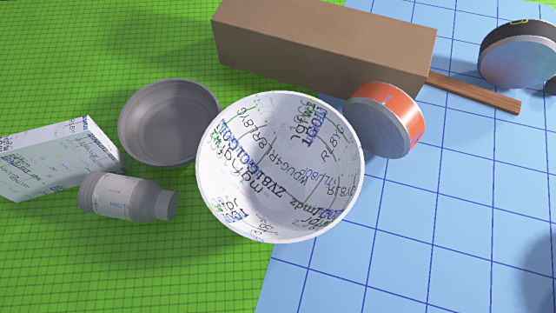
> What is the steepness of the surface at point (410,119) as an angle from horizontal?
about 37°
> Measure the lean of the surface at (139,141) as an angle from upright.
about 50°
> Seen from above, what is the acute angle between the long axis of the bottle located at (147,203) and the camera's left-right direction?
about 11°
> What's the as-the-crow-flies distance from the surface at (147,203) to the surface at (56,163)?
about 9.8 centimeters
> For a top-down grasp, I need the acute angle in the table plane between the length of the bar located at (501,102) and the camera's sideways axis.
about 25°
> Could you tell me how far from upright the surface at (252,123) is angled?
about 32°
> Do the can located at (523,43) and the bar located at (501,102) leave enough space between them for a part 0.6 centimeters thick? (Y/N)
Y
